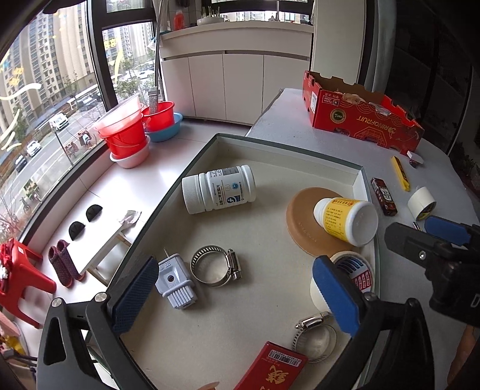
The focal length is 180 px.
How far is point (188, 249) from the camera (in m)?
0.166
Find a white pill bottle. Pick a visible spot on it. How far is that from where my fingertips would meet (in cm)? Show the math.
Where the fingertips would meet: pixel (235, 252), depth ≈ 13.1 cm
White pill bottle: pixel (219, 189), depth ≈ 16.9 cm
Forward = object depth - fingertip depth = 16.9 - 13.1 = 3.8 cm
Right of the fingertips ≈ -1.5 cm
Down from the fingertips ≈ -4.9 cm
Distance = √(forward² + right² + down²) = √(3.8² + (-1.5)² + (-4.9)²) = 6.4 cm
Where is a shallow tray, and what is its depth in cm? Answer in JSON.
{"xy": [358, 180], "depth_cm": 19.8}
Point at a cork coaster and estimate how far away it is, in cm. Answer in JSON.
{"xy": [303, 231], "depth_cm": 15.7}
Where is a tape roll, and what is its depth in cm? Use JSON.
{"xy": [357, 273], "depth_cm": 13.0}
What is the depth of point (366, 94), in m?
0.389
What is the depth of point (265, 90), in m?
1.025
